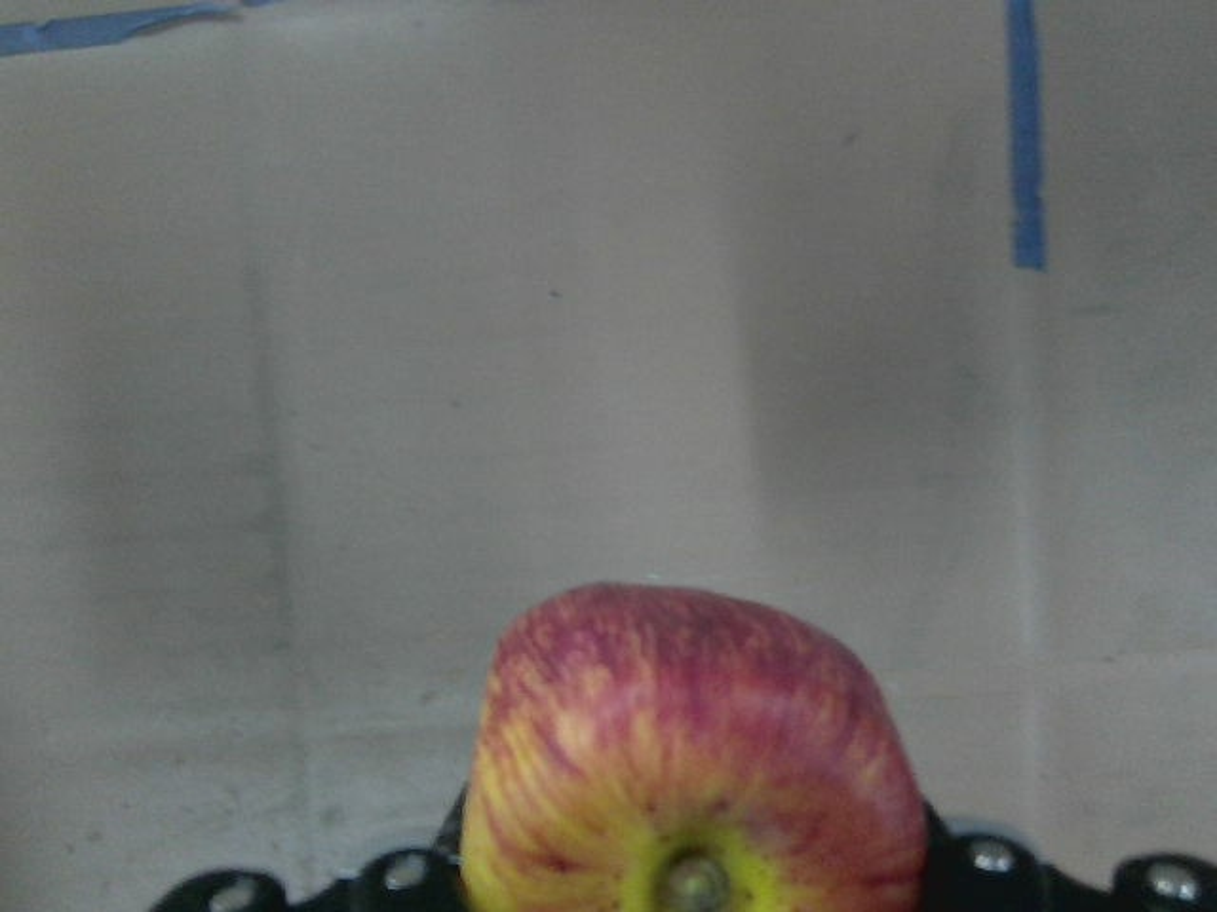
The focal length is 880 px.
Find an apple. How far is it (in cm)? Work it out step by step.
Pixel: (687, 751)
Edge pixels: (476, 747), (900, 747)
Span in pixels = 900 - 476 = 424 px
True span ~ 5.6 cm
Distance from the camera = focal length * true span / span in pixels = 880 * 5.6 / 424 = 11.6 cm
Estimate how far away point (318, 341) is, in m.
0.288
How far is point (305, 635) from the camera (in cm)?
29.6
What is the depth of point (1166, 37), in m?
0.274
